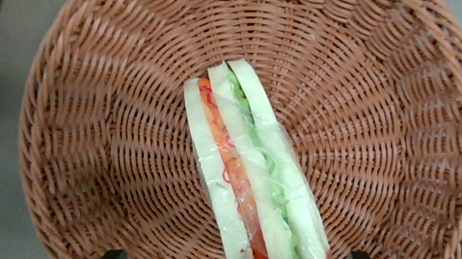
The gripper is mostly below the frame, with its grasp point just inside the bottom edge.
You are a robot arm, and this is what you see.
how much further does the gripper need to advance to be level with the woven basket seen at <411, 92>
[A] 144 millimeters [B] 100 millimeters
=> B
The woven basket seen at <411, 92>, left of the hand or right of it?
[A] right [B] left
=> A
